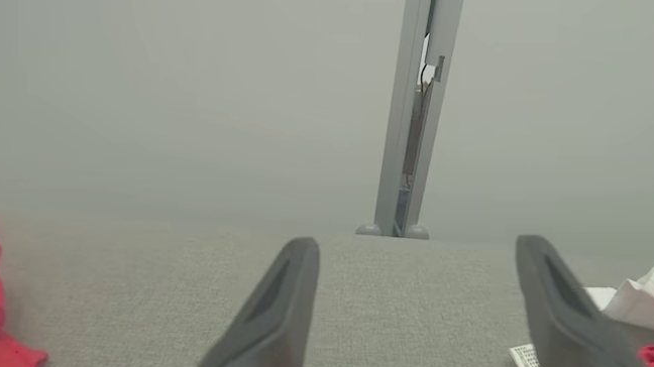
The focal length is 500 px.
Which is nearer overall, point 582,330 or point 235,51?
point 582,330

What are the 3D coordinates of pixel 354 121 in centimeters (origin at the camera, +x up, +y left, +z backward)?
(8.4, -3.7, -68.8)

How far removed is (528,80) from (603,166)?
187 mm

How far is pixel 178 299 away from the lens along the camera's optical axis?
1.135 ft

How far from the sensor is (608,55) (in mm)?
635

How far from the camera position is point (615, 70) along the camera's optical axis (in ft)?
2.106

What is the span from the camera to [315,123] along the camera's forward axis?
69.1 centimetres

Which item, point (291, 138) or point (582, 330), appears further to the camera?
point (291, 138)

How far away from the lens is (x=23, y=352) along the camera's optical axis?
274mm

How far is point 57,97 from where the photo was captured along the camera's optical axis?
693 millimetres

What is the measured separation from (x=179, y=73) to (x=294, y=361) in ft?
2.081

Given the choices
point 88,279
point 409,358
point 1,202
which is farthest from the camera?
point 1,202

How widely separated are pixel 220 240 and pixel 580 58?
526 millimetres

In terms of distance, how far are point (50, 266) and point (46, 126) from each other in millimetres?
396

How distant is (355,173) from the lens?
0.720m

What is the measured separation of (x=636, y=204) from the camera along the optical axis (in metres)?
0.720

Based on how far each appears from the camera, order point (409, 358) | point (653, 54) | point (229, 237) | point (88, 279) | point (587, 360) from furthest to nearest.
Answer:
point (653, 54) → point (229, 237) → point (88, 279) → point (409, 358) → point (587, 360)

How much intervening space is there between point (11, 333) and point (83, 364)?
0.053 m

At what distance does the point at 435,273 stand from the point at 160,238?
22.1 centimetres

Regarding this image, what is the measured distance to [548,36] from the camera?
2.077 feet

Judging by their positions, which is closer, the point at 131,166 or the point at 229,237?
the point at 229,237

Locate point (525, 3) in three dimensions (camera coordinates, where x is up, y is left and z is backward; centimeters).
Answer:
(23.6, -25.5, -61.9)

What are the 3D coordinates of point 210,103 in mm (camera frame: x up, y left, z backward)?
(104, 148, -687)
